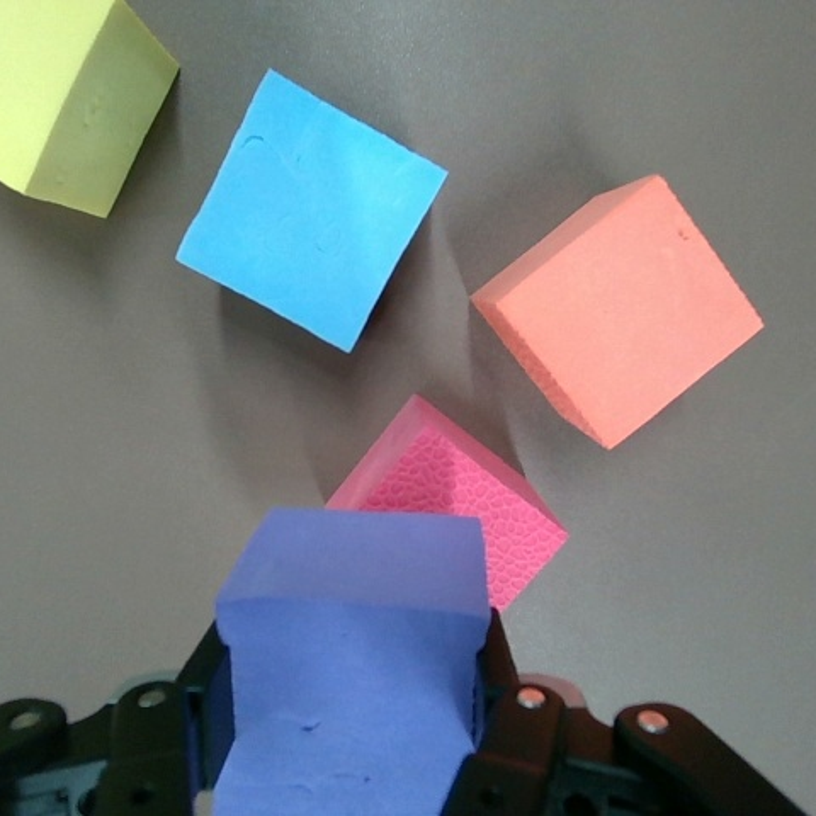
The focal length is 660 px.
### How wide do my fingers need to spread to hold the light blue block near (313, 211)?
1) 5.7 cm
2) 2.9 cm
1

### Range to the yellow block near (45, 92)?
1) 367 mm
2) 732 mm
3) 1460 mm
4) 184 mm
4

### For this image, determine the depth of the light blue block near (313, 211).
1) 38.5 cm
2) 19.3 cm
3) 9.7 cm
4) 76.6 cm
2

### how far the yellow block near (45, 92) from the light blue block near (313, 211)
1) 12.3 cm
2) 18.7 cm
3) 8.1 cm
3

